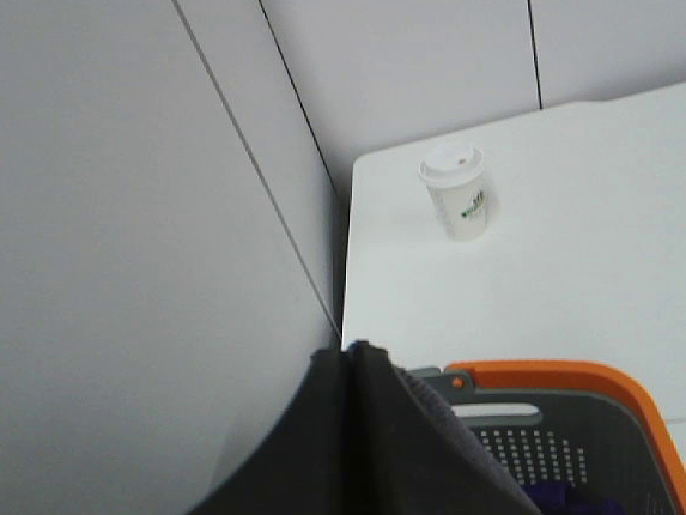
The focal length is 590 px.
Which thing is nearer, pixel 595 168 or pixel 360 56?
pixel 595 168

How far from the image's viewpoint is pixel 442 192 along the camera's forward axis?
779 millimetres

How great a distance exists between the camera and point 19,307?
329 millimetres

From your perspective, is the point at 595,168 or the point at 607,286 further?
the point at 595,168

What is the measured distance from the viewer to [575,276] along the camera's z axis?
2.402ft

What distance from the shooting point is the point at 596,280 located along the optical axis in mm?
717

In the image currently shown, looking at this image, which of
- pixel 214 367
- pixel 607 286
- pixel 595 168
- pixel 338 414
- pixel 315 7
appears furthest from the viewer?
pixel 315 7

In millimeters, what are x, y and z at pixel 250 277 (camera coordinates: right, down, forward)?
(-97, 21, 623)

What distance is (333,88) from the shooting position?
3.395ft

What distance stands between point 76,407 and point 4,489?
0.06 meters

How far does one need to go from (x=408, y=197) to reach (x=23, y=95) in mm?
670

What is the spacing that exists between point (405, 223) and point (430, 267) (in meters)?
0.11

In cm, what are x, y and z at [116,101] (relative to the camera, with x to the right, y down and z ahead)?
(-17.0, -11.8, 44.6)

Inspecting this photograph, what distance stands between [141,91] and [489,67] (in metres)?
0.68

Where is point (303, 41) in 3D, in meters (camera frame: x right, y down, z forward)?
(-0.066, -0.361, 0.978)

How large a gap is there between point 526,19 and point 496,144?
0.651 ft

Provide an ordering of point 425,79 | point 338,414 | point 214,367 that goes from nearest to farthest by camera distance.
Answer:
1. point 338,414
2. point 214,367
3. point 425,79

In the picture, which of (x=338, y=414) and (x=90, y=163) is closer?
(x=338, y=414)

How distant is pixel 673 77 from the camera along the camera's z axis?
980mm

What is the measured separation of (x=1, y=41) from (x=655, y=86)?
0.99 m

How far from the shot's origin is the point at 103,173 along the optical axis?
1.364 feet

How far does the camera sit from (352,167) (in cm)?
114.1

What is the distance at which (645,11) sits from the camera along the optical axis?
0.91 m
